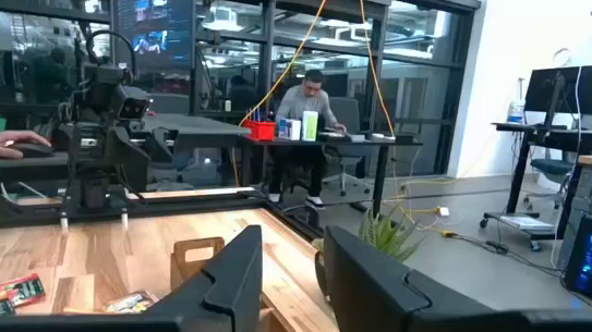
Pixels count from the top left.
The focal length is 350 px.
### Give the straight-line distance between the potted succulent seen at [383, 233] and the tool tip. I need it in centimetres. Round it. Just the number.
35

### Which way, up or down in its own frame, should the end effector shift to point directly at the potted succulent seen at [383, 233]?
down

